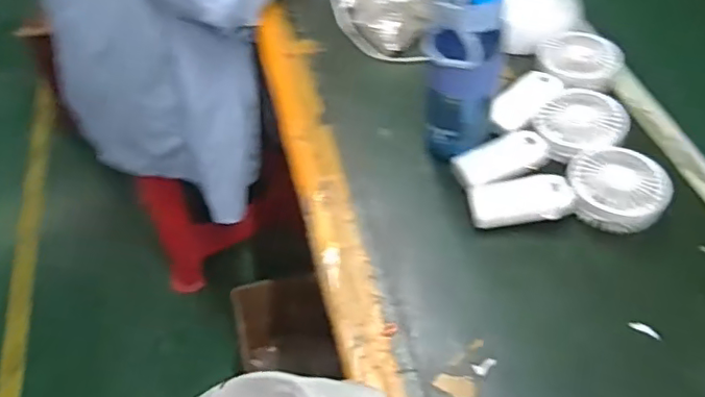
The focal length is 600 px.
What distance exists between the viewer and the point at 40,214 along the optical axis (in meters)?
1.586

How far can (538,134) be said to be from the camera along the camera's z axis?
643mm

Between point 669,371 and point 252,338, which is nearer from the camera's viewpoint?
point 669,371

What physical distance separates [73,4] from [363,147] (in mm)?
516

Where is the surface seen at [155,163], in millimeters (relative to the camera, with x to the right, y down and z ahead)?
(-353, -64, 1075)

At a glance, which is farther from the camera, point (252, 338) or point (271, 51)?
point (252, 338)

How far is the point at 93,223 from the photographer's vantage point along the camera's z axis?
1.520 metres

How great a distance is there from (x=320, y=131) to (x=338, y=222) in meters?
0.133

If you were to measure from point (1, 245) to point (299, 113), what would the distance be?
3.988 feet

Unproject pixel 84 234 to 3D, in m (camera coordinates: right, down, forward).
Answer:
(-0.671, 0.091, 1.502)

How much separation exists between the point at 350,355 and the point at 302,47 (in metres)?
0.466

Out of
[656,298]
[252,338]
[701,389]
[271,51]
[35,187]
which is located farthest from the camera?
[35,187]

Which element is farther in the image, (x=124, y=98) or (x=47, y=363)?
(x=47, y=363)

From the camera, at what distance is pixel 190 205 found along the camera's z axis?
4.311 ft

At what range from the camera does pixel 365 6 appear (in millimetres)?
837

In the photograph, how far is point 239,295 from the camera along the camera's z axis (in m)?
1.089

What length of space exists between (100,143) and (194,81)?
10.91 inches

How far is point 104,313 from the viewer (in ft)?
4.642

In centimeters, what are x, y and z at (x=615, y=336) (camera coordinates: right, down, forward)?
(23.5, 12.3, 53.9)

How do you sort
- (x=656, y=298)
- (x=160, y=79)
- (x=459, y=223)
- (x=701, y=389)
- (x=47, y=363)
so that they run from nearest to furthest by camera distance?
1. (x=701, y=389)
2. (x=656, y=298)
3. (x=459, y=223)
4. (x=160, y=79)
5. (x=47, y=363)

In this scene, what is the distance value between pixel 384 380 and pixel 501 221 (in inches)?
7.64

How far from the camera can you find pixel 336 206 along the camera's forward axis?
646mm

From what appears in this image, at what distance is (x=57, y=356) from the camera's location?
135.9 cm
